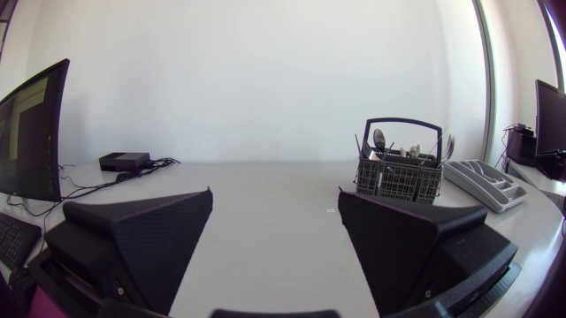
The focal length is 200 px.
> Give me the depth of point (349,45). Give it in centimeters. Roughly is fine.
About 72 centimetres
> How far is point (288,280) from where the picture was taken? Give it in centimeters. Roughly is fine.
About 25 centimetres
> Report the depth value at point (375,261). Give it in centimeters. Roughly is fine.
About 7 centimetres
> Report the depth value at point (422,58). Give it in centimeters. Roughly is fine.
About 73 centimetres
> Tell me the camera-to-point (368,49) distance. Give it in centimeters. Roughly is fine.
About 72 centimetres
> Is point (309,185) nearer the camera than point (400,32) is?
Yes
